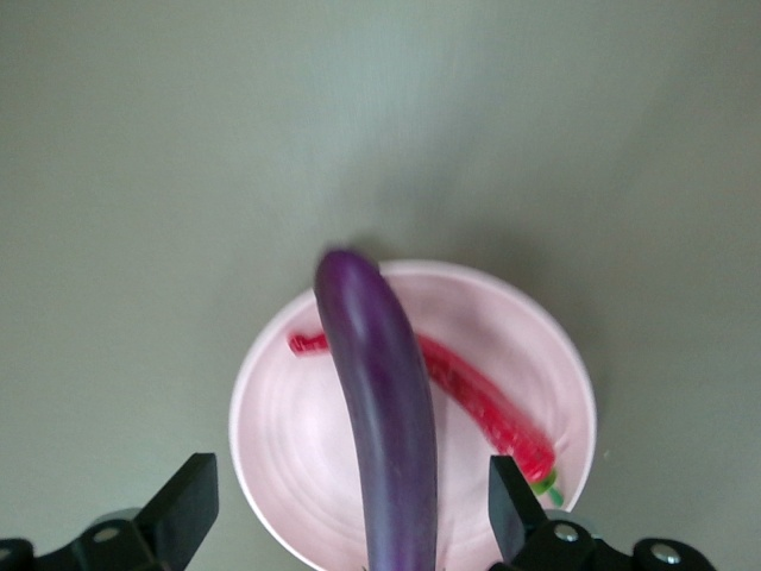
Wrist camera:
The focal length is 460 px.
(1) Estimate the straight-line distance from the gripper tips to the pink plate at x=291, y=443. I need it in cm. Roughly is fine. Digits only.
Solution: 12
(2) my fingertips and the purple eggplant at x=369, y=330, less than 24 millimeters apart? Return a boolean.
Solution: false
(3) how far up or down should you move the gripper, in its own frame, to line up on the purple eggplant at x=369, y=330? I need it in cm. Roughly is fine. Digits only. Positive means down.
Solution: -4
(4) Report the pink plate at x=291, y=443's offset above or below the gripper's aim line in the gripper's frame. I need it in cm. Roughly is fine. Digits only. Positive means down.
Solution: 4
